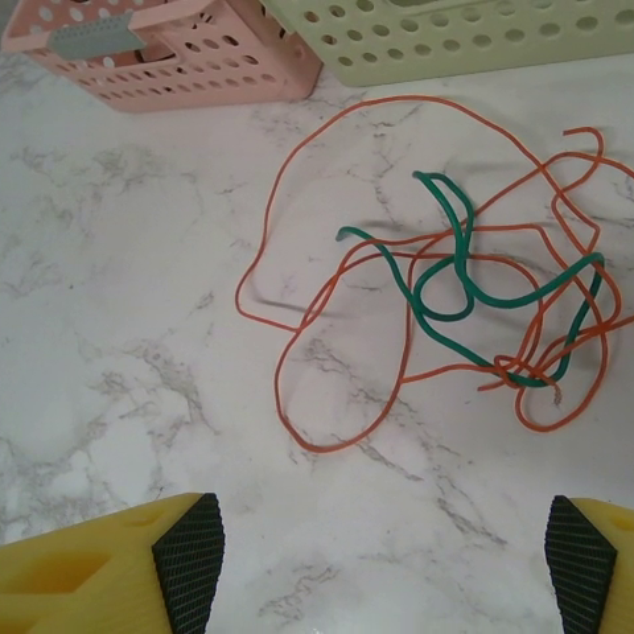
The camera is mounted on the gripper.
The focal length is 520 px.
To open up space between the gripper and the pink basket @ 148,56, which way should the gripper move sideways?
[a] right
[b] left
[a] right
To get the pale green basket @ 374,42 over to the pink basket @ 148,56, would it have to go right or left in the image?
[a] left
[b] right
[a] left
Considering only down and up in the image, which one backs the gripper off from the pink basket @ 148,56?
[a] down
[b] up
[a] down
